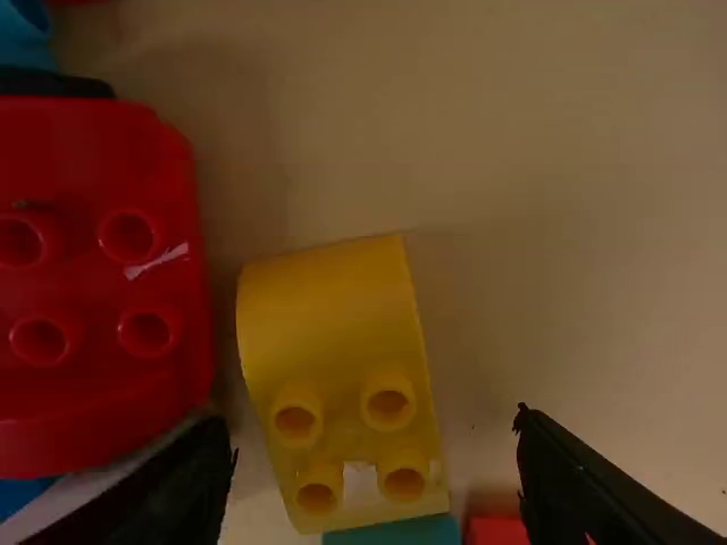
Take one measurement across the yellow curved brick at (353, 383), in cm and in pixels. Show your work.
Real size ~ 3.2 cm
Edges: (252, 401), (426, 371)
Apparent size = sqrt((426 - 252)**2 + (401 - 371)**2) = 177 px
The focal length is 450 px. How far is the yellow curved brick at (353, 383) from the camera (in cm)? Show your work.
Depth = focal length * real size / apparent size = 450 * 3.2 / 177 = 8.1 cm
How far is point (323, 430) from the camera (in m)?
0.082
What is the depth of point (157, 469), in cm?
6.8
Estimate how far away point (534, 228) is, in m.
0.092
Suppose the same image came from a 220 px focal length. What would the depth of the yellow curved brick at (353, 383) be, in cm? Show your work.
Depth = focal length * real size / apparent size = 220 * 3.2 / 177 = 4.0 cm
